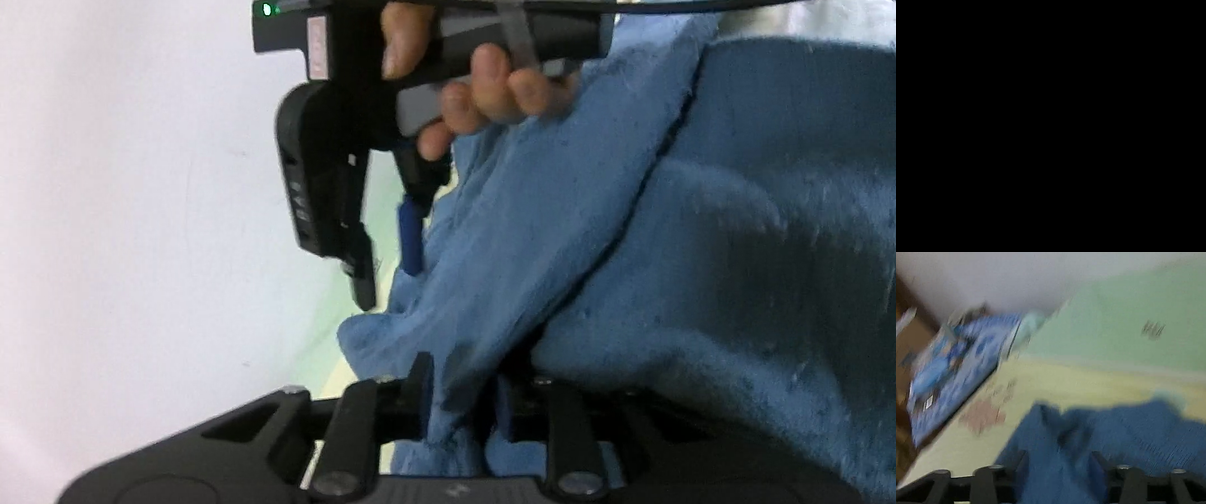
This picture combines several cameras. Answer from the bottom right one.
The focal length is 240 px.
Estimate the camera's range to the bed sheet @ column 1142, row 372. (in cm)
23.0 cm
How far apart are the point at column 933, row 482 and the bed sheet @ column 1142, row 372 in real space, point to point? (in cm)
20.8 cm
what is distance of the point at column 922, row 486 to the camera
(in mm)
72 mm
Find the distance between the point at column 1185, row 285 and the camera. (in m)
0.293 m
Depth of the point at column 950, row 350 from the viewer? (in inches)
33.1 in
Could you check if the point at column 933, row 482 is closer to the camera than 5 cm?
no
